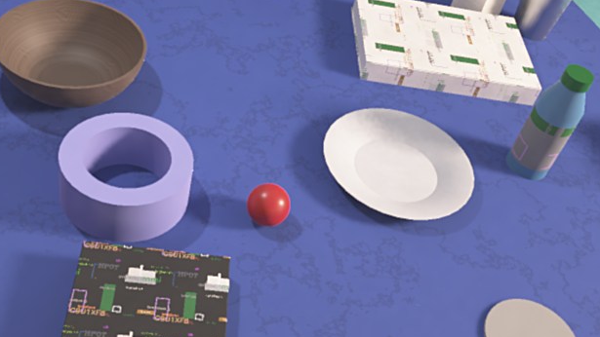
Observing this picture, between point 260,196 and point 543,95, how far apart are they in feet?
1.055

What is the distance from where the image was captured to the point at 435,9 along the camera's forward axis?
99.6 cm

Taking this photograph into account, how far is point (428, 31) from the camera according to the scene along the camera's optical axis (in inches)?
37.55

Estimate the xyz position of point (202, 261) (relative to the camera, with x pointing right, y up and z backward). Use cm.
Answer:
(-8.1, -7.7, -63.0)

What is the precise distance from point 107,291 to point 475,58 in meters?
0.550

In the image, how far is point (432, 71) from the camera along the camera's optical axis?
894 millimetres

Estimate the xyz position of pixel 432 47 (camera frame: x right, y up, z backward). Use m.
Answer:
(0.163, 0.149, -0.931)

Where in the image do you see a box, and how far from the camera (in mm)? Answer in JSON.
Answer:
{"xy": [145, 321], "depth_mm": 580}

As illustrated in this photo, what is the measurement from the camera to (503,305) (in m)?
0.693

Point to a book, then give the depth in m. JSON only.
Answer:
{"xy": [442, 49], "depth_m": 0.932}

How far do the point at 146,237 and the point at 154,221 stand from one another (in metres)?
0.019

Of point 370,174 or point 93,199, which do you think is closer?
point 93,199

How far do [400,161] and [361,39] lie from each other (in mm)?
198

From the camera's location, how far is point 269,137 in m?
0.794

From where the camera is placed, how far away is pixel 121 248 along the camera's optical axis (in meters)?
0.623

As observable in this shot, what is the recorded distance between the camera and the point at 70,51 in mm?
810

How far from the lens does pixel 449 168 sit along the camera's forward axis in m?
0.803
